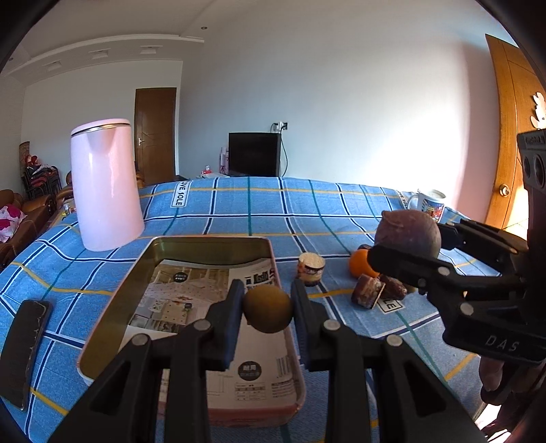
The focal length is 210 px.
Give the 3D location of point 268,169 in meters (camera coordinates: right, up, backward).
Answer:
(0.013, 0.554, -1.747)

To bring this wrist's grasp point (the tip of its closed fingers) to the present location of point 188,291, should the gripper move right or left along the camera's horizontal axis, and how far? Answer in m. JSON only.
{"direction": "left", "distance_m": 0.089}

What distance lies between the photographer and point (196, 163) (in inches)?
130.23

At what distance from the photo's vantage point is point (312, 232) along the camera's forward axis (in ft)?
1.259

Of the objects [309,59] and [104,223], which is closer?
[104,223]

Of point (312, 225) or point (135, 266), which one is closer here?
point (135, 266)

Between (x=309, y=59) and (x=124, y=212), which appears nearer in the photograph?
(x=124, y=212)

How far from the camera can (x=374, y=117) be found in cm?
109.0

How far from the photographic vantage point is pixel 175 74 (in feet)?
10.085

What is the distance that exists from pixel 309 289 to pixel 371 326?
0.289 ft

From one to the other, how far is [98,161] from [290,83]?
1.802m

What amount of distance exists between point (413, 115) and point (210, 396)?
1.470 metres

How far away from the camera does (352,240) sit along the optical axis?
36.2 centimetres

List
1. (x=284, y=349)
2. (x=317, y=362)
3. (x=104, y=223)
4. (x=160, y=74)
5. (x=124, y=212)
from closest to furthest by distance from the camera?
1. (x=317, y=362)
2. (x=284, y=349)
3. (x=104, y=223)
4. (x=124, y=212)
5. (x=160, y=74)

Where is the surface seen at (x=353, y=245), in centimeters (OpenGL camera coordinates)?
(15.0, -2.2, -34.3)

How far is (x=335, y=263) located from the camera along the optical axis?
0.951ft

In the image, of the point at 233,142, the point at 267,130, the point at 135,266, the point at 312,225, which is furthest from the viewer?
the point at 233,142

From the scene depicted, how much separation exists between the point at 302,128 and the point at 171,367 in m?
1.798

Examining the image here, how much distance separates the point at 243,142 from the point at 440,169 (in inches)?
67.48

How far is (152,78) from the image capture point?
2.800 m

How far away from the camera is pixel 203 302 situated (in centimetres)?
20.8

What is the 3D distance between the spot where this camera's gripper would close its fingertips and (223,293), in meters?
0.109

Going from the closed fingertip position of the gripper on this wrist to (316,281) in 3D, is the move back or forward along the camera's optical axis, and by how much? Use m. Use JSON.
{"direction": "forward", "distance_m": 0.115}

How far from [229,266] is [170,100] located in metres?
4.563

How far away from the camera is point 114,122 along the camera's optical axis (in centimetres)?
22.5

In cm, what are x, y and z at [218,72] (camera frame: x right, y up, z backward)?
(-67.9, 225.5, -221.6)

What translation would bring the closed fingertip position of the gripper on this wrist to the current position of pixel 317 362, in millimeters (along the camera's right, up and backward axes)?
(19, -13, 66)
